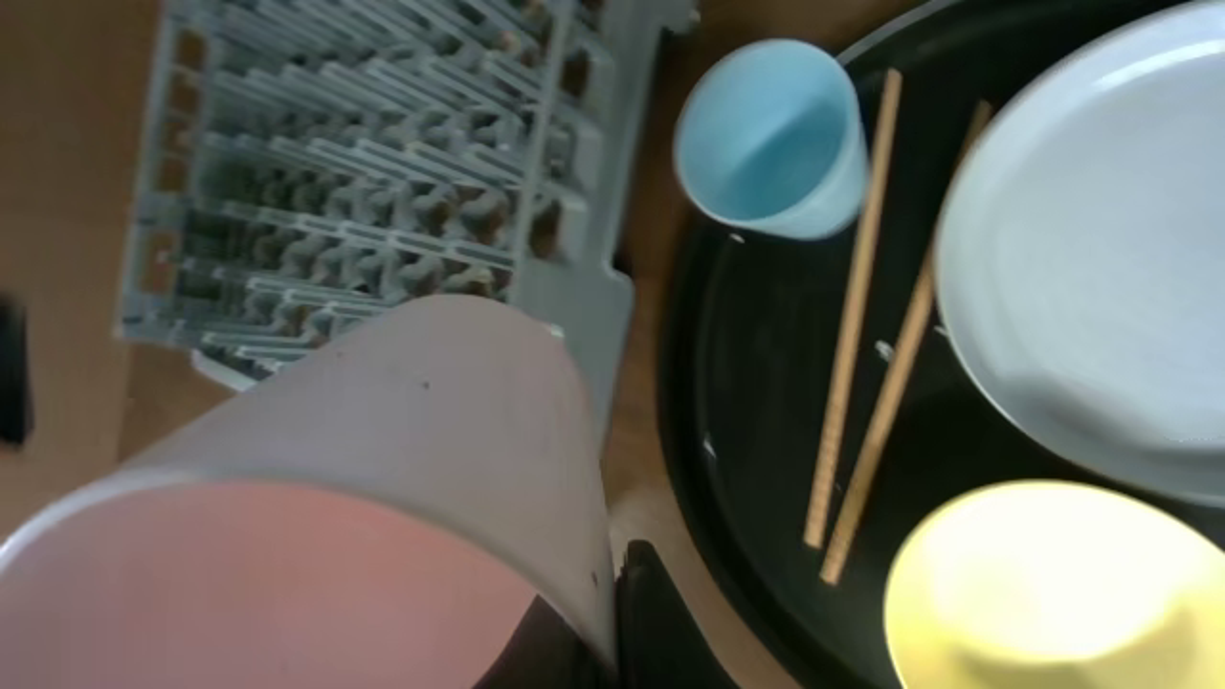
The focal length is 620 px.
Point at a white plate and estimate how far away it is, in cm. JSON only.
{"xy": [1091, 249], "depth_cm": 26.2}
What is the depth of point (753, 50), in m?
0.26
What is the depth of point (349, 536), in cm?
11.3
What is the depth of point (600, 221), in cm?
35.0
